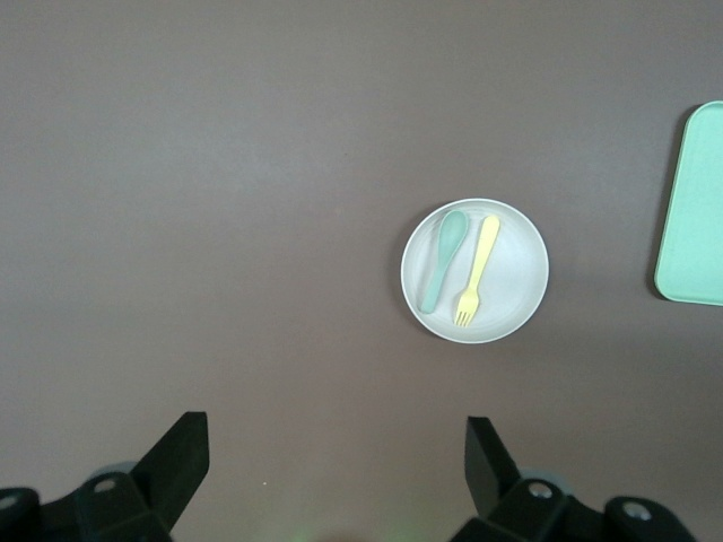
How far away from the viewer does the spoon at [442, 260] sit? 608 mm
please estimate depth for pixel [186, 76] 594 mm
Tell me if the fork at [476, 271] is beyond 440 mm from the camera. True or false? true
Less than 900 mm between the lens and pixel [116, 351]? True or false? true
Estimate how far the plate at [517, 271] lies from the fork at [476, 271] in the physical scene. 60 mm
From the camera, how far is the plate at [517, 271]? 614 mm
